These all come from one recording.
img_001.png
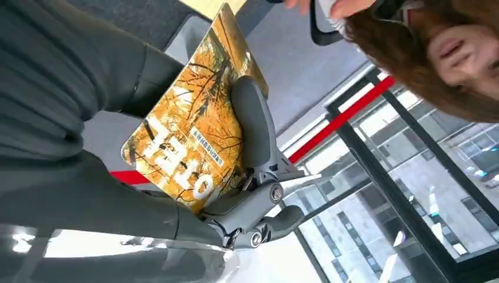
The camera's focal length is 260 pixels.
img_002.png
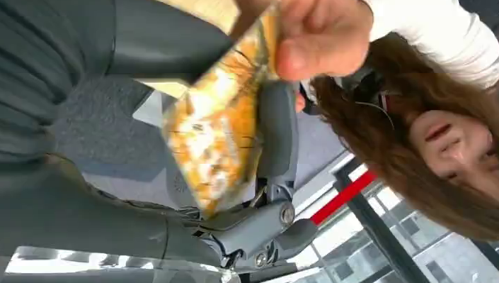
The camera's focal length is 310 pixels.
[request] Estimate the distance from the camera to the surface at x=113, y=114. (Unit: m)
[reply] 1.63 m.
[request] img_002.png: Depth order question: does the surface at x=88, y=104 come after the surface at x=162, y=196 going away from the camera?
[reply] No.
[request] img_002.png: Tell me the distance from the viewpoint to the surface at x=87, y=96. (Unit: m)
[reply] 1.47 m.
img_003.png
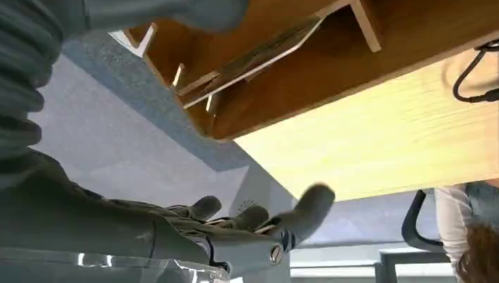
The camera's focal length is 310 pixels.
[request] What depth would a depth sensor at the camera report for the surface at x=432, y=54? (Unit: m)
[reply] 0.11 m.
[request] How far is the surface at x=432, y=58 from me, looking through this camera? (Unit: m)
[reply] 0.11 m.
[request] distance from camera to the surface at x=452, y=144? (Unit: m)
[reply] 0.40 m.
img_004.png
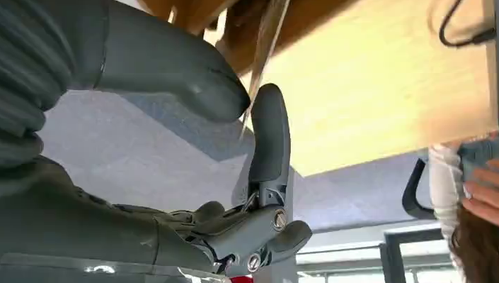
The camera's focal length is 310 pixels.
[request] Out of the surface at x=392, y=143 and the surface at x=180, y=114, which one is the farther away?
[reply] The surface at x=180, y=114.
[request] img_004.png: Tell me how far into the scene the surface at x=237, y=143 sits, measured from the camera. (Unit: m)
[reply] 2.10 m.
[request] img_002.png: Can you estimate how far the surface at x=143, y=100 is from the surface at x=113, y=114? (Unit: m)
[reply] 0.17 m.
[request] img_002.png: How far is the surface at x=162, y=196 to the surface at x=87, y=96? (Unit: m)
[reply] 1.19 m.
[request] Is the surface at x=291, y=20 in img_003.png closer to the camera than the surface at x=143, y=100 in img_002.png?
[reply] Yes.
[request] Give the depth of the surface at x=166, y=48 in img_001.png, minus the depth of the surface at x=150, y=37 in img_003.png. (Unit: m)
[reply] 1.41 m.
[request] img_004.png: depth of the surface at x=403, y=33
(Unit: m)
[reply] 0.32 m.
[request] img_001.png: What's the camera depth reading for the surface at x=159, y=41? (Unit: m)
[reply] 1.54 m.
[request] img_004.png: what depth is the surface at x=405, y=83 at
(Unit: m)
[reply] 0.39 m.
